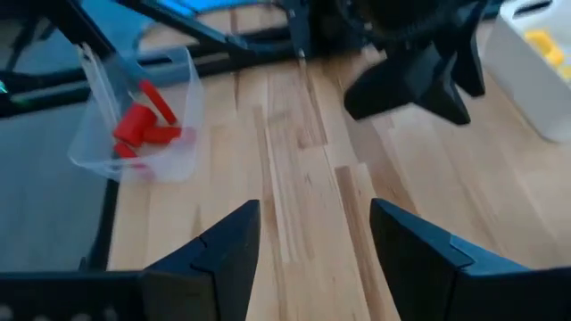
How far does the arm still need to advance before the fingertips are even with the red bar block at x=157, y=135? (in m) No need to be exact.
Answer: 0.34
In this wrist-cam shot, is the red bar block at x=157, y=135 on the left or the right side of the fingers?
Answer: left
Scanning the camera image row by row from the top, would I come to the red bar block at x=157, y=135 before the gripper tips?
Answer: yes
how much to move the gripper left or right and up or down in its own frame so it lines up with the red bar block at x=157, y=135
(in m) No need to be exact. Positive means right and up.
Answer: (-0.22, -0.06)
